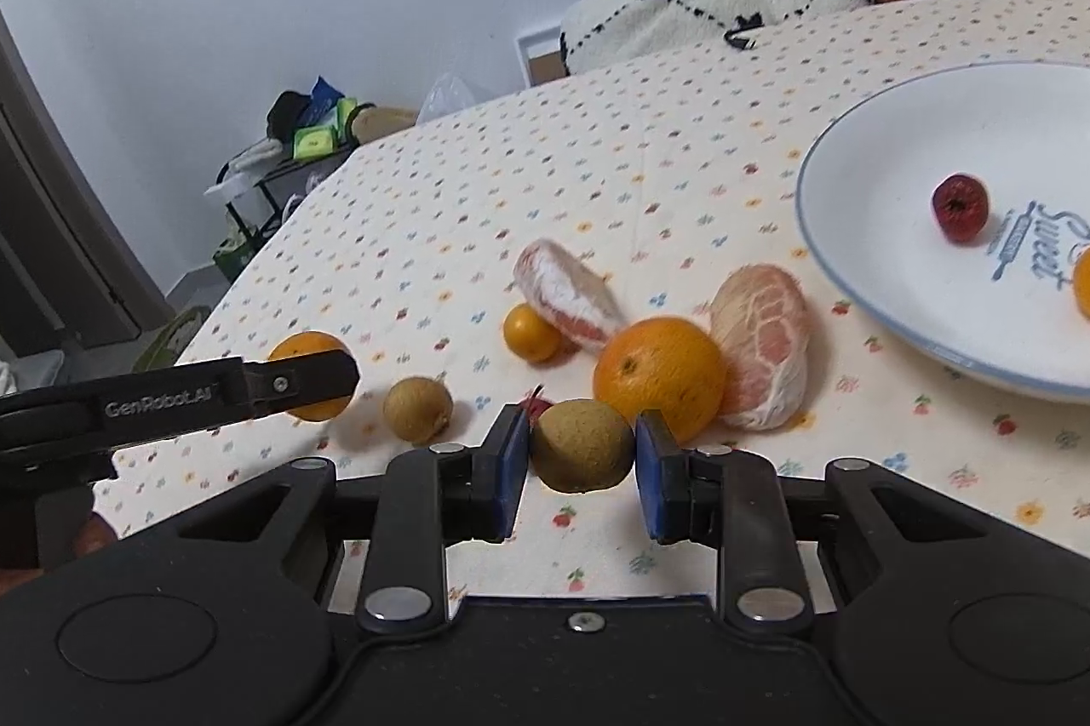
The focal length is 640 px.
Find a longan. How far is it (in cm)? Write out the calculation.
Position in the image: (582, 443)
Opposite edges: (582, 399), (582, 493)
Size in pixels = 493 - 399 = 94 px
Physical size ~ 2.0 cm
Depth = focal length * physical size / size in pixels = 640 * 2.0 / 94 = 13.6 cm
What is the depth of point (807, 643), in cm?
5.1
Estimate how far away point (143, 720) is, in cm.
3.2
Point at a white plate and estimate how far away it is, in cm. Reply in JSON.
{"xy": [867, 150], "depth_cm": 25.0}
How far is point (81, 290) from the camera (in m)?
2.25
